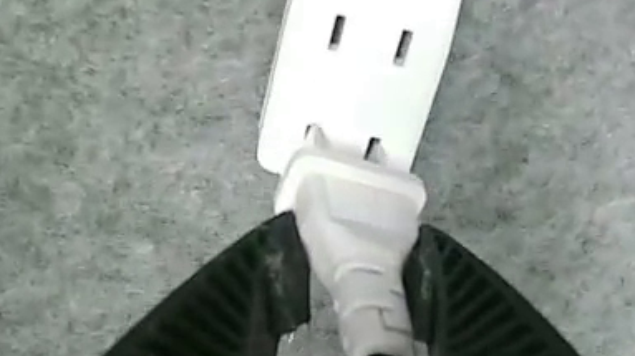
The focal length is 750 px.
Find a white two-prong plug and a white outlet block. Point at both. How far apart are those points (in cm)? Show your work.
White two-prong plug: pixel (350, 221), depth ≈ 12.1 cm
White outlet block: pixel (368, 27), depth ≈ 12.6 cm
Offset across the image ≈ 3.2 cm
Depth offset = 12.6 - 12.1 = 0.5 cm
Total distance = sqrt(offset across the image^2 + depth offset^2) = sqrt(3.2^2 + 0.5^2) = 3.2 cm
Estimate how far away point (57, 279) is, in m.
0.168
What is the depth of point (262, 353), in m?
0.101
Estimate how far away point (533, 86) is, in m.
0.159
